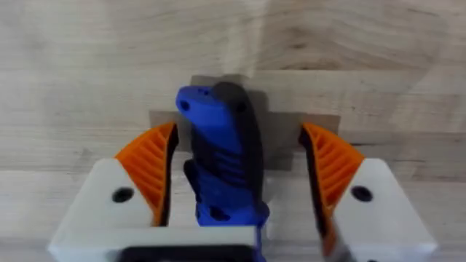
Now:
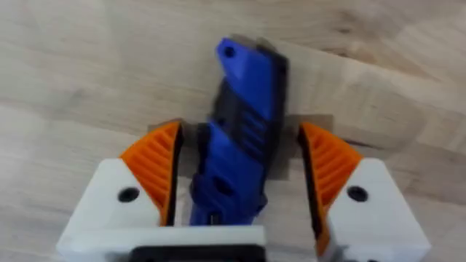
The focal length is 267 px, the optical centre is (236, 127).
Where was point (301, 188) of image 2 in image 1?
[302, 193]
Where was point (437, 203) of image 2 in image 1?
[452, 184]
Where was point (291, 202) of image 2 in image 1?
[296, 206]
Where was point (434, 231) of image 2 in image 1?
[456, 210]
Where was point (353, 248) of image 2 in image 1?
on the gripper
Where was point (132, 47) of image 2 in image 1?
[115, 108]
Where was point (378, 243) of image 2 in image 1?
on the gripper
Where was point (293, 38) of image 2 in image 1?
[251, 66]
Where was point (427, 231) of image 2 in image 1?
[447, 211]
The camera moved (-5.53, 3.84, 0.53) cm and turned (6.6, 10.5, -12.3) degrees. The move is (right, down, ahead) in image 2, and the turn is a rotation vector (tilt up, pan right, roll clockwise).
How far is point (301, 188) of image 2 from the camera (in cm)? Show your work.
Same point in image 1: (302, 193)
Lens distortion: small
With the camera's turn undone = (302, 193) rotated by (-6.6, -10.5, 12.3) degrees = (235, 232)
Disparity in x = 235 − 301 = -66 px
Pixels from centre = 235 − 236 = -1 px
Depth = (focal length × move right − pixels from centre × move ahead) / disparity = (267 × (-5.53) − (-1) × 0.53) / (-66) = (-1476.51 − (-0.53)) / (-66) = -1475.98 / (-66) = 22.4 cm
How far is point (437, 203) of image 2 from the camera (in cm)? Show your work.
Same point in image 1: (452, 184)
Lens distortion: small
With the camera's turn undone = (452, 184) rotated by (-6.6, -10.5, 12.3) degrees = (369, 245)
Disparity in x = 369 − 437 = -68 px
Pixels from centre = 369 − 236 = 133 px
Depth = (focal length × move right − pixels from centre × move ahead) / disparity = (267 × (-5.53) − 133 × 0.53) / (-68) = (-1476.51 − 70.49) / (-68) = -1547 / (-68) = 22.8 cm
